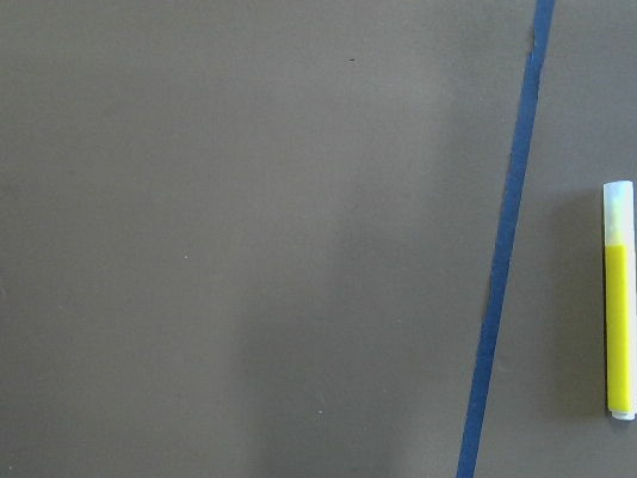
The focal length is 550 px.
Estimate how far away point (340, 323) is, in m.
0.341
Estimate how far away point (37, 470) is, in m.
0.372
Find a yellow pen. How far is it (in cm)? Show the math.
Location: (620, 317)
Opposite edges: (617, 182), (623, 419)
Size in pixels = sqrt((623 - 617)^2 + (419 - 182)^2) = 237 px
True size ≈ 13.3 cm
Distance = focal length * true size / size in pixels = 550 * 13.3 / 237 = 30.9 cm
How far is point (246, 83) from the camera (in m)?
0.351
